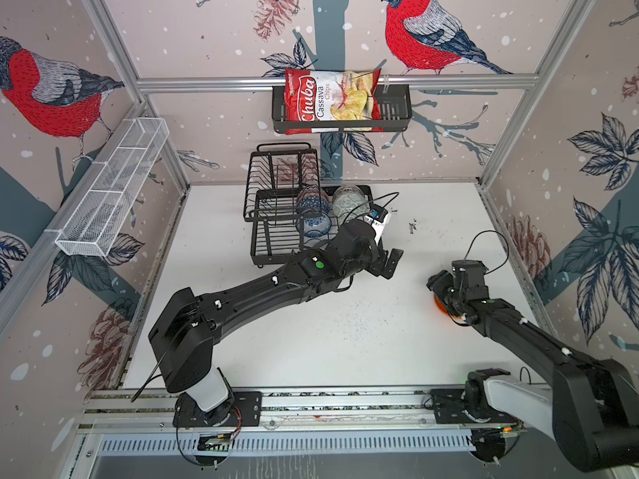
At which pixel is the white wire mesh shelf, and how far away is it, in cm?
(97, 219), 73.0 cm
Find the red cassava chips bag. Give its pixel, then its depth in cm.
(311, 95), 90.8 cm
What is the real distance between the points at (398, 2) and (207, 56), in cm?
55.9
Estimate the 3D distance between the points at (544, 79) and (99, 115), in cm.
126.7
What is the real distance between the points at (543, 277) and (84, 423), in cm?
129.3
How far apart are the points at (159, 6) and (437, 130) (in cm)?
93.8
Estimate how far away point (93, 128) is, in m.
0.805
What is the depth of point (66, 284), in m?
0.710
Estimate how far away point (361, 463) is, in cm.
68.2
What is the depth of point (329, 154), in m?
1.210
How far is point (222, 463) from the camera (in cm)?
68.1
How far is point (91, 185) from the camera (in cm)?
73.6
